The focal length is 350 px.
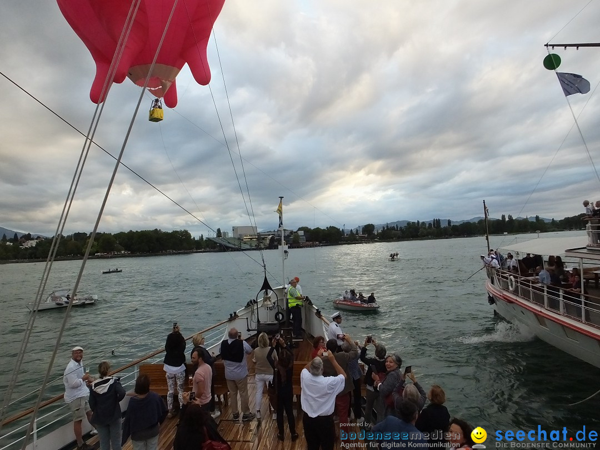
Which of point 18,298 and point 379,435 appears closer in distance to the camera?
point 379,435

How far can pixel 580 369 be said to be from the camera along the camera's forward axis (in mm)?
10820

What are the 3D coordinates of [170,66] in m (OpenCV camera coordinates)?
(-2.48, -3.05, 6.79)

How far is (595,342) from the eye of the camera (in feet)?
30.0

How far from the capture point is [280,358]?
4809 mm

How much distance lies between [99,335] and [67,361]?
5.01 m

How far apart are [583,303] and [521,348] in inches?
182

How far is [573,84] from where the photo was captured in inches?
409

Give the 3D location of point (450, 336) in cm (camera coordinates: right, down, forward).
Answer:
(695, 518, 1634)

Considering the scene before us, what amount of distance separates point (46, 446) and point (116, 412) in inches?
72.4

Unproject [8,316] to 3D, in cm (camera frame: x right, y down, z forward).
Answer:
(-2487, 785, 3014)

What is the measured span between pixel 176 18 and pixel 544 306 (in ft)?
42.7

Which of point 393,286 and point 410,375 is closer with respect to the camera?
point 410,375

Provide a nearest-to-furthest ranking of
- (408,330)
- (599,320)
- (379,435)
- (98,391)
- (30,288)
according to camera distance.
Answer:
(379,435) < (98,391) < (599,320) < (408,330) < (30,288)

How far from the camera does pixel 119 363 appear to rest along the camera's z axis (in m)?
15.8

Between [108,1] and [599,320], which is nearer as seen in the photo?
[108,1]

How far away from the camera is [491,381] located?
10.7m

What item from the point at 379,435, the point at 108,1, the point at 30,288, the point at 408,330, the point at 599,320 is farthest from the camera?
the point at 30,288

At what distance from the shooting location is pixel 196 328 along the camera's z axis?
23.6 metres

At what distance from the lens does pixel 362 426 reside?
5750mm

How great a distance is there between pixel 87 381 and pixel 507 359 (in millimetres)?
12915

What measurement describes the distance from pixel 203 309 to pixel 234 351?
27.0m

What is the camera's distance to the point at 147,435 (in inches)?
165
